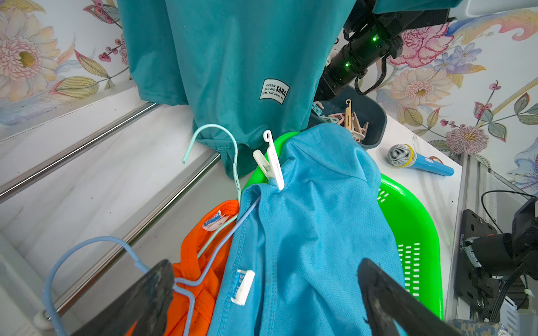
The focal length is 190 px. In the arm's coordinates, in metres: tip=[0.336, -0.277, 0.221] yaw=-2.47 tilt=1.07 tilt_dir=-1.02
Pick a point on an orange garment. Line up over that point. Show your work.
Orange garment: pixel (189, 267)
Where the gripper would land: (244, 282)
Gap right in the image ≈ -0.049 m
Gap up in the image ≈ 0.009 m
Image right, in the arm's axes = (cos(yaw), sin(yaw)) = (cos(-2.47), sin(-2.47)) = (-0.783, -0.622)
Image up, in the arm's axes = (-sin(yaw), cos(yaw)) = (0.622, -0.783)
Move = gap right × image right + gap up × image up = -0.049 × (-0.783, -0.622) + 0.009 × (0.622, -0.783) = (0.044, 0.023) m
New position = tip + move = (0.336, -0.277) + (0.044, 0.023) = (0.380, -0.254) m
Distance to move = √(0.044² + 0.023²) = 0.050 m
Lined up already (within 0.02 m)? 0.050 ≥ 0.02, so no
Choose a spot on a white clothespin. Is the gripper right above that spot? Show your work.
White clothespin: pixel (269, 167)
Where the gripper would land: (244, 282)
Gap right in the image ≈ 0.027 m
Gap up in the image ≈ 0.122 m
Image right, in the arm's axes = (cos(yaw), sin(yaw)) = (cos(-2.47), sin(-2.47)) = (-0.783, -0.622)
Image up, in the arm's axes = (-sin(yaw), cos(yaw)) = (0.622, -0.783)
Move = gap right × image right + gap up × image up = 0.027 × (-0.783, -0.622) + 0.122 × (0.622, -0.783) = (0.055, -0.112) m
New position = tip + move = (0.336, -0.277) + (0.055, -0.112) = (0.391, -0.389) m
Distance to move = √(0.055² + (-0.112)²) = 0.125 m
Lined up (within 0.02 m)? 0.125 ≥ 0.02, so no
